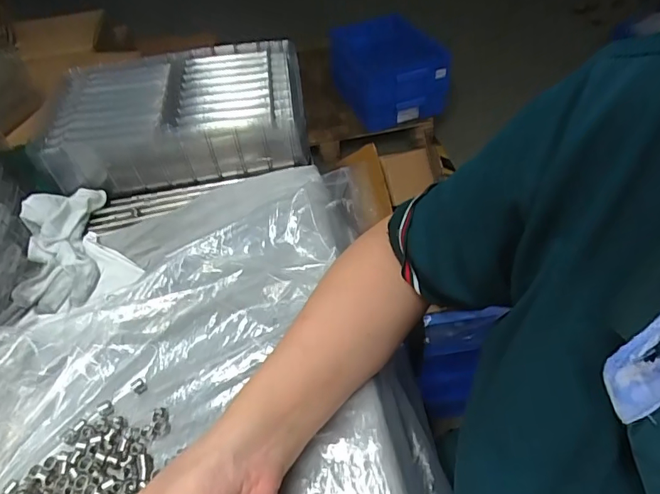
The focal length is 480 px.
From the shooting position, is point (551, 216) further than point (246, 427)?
No

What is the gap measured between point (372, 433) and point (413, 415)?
0.154 ft

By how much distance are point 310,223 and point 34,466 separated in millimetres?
295

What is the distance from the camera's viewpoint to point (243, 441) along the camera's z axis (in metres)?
0.278

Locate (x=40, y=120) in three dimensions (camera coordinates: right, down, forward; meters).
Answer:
(-0.341, -0.150, 0.567)

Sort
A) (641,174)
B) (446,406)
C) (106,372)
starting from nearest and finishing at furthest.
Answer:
(641,174) → (106,372) → (446,406)

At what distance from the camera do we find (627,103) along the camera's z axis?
19.8cm

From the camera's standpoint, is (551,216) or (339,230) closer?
(551,216)

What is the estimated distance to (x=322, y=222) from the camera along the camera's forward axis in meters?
0.471

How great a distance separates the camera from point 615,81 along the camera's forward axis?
0.204m

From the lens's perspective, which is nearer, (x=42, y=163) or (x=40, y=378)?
(x=40, y=378)

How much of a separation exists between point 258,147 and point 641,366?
1.390ft

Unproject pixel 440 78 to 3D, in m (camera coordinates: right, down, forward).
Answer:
(0.349, -0.534, 1.526)

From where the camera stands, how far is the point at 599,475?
207 millimetres

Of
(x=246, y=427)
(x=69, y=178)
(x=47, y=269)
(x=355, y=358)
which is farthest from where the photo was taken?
(x=69, y=178)

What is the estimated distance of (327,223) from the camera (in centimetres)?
47.6

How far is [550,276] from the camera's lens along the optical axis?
0.757 feet

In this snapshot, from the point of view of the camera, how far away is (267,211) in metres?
0.478

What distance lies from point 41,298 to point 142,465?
0.203 meters

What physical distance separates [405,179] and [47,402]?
0.690 m

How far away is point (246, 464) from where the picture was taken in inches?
10.88

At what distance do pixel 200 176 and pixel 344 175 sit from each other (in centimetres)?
16.8

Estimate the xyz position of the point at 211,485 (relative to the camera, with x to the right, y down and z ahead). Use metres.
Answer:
(-0.063, 0.126, 0.255)
